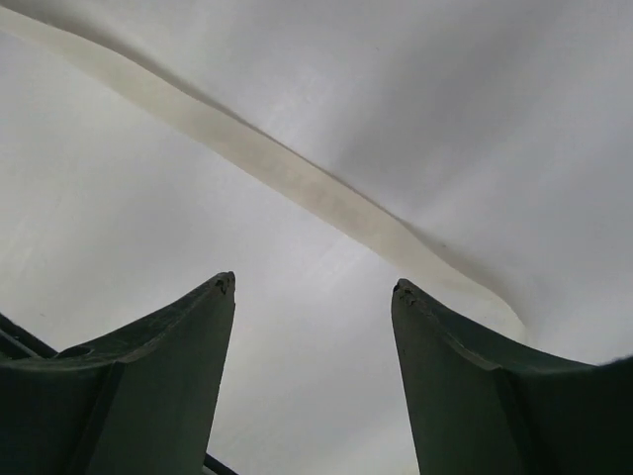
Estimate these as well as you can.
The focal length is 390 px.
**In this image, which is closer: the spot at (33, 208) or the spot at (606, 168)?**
spot at (606, 168)

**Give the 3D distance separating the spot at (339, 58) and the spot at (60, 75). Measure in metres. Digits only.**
0.164

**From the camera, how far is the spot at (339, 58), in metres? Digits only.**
0.203

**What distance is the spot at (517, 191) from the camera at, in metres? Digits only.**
0.217

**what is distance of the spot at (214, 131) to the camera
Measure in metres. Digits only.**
0.226

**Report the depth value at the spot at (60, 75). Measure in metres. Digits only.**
0.225

